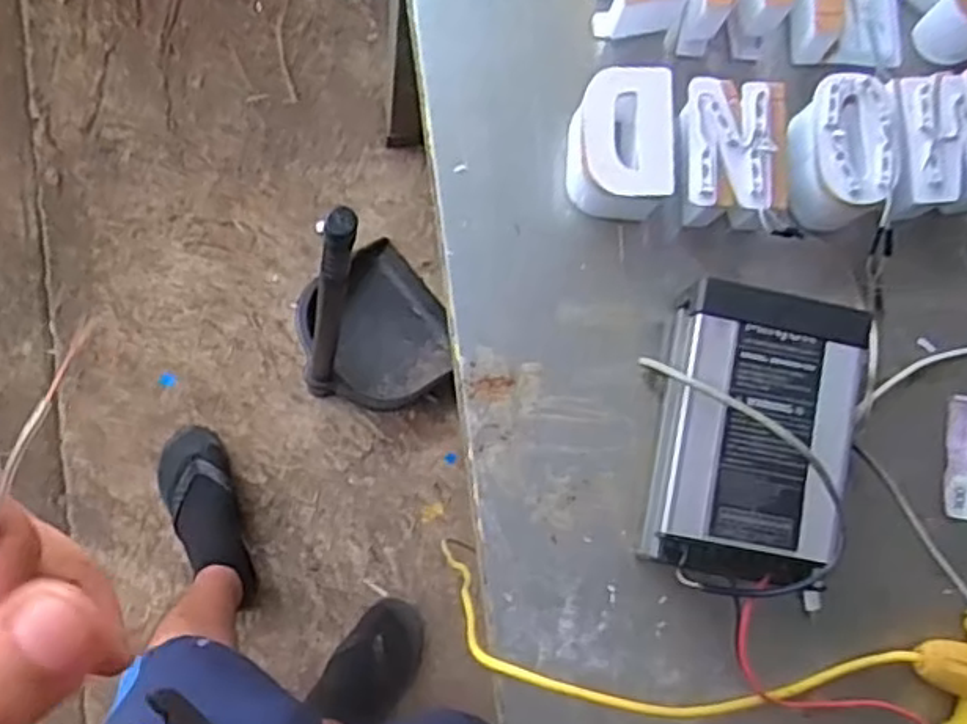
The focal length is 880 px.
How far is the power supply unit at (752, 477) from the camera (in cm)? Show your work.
Endpoints: (777, 291), (725, 580)
True size ≈ 18.4 cm
Size in pixels = √((777 − 725)² + (580 − 291)²) = 294 px
Depth = focal length × true size / size in pixels = 880 × 18.4 / 294 = 55.1 cm
